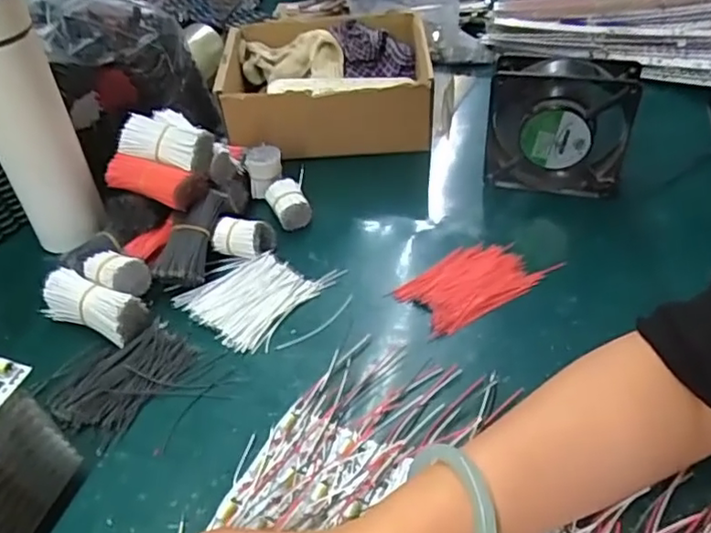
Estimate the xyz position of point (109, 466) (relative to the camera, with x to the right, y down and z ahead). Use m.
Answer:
(-0.162, 0.132, 0.393)

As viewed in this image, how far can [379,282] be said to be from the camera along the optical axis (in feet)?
1.68

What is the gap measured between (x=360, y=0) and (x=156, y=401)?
59.5 centimetres

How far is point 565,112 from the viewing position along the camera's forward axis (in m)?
0.52

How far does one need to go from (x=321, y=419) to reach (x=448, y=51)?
537mm

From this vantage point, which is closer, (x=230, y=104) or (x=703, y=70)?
(x=230, y=104)

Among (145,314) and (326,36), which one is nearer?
(145,314)

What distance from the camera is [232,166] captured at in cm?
55.9

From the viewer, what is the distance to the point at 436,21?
0.76m

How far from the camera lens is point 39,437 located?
0.36m

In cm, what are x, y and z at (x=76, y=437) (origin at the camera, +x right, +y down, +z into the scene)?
(-19.0, 11.6, 40.5)

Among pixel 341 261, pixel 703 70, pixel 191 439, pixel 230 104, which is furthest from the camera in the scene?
pixel 703 70

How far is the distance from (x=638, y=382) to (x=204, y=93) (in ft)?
1.71

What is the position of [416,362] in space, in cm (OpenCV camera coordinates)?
(4.5, 7.0, 44.3)

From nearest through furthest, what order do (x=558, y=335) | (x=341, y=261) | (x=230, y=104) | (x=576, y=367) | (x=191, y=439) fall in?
1. (x=576, y=367)
2. (x=191, y=439)
3. (x=558, y=335)
4. (x=341, y=261)
5. (x=230, y=104)

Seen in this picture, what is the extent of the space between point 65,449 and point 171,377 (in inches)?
3.52

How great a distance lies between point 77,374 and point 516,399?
0.32 meters

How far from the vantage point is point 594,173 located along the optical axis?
55.8cm

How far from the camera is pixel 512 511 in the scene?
0.31 m

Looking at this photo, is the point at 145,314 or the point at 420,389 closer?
the point at 420,389

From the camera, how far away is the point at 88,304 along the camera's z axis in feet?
1.53

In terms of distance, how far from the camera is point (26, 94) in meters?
0.47

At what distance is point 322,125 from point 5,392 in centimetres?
40.3
